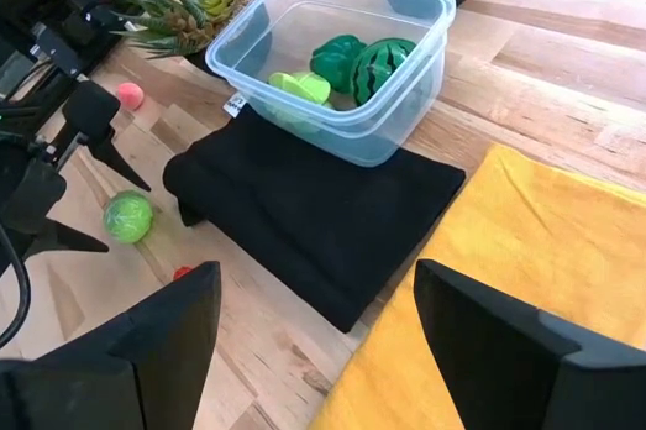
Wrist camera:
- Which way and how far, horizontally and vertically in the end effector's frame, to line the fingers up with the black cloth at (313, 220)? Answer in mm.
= right 11, down 64
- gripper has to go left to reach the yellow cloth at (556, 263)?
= No
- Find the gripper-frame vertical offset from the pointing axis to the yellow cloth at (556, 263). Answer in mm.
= down 58
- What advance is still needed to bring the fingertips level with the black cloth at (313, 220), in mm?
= 197
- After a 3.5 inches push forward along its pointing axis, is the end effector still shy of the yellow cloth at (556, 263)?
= Yes
